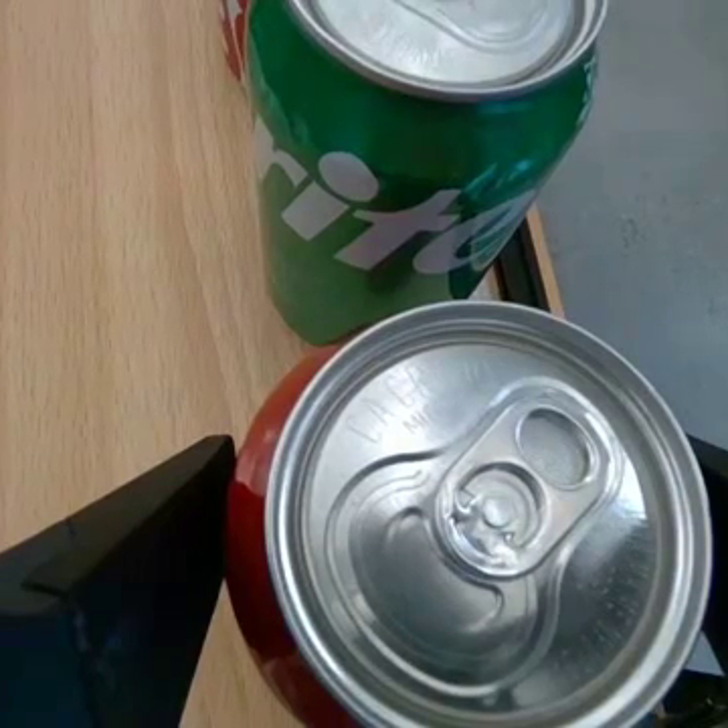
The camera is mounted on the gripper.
how far left-right is the silver can seen at (490,542) relative to the hand
Use cm. Answer: 0.3 cm right, approximately.
